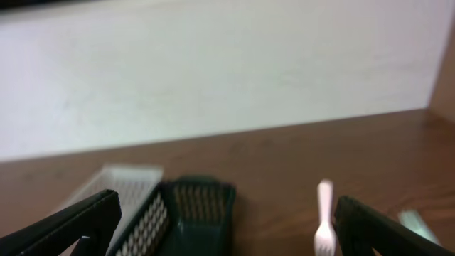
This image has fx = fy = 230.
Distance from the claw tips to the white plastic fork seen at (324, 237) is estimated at 30.0 cm.
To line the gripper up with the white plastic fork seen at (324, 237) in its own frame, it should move 14.1 cm right and 20.9 cm down.
